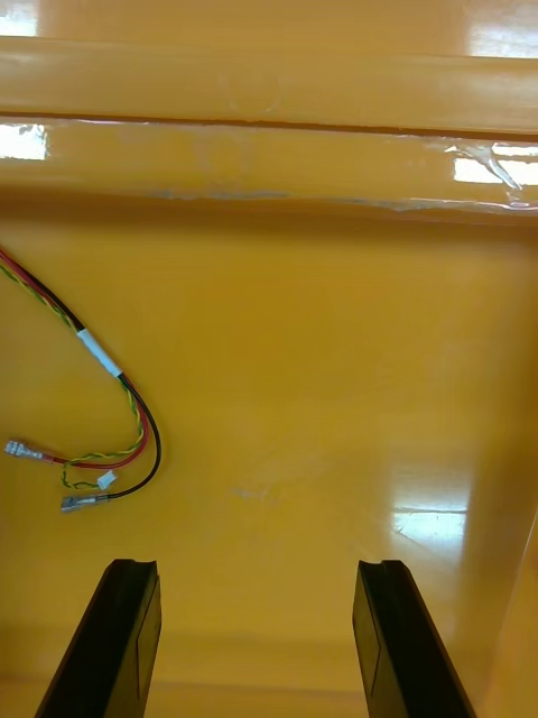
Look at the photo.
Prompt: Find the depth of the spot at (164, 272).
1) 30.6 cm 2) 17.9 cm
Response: 2

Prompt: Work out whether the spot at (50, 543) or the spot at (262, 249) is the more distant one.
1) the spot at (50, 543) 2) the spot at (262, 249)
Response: 1

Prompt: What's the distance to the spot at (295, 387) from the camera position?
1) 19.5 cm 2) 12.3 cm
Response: 1

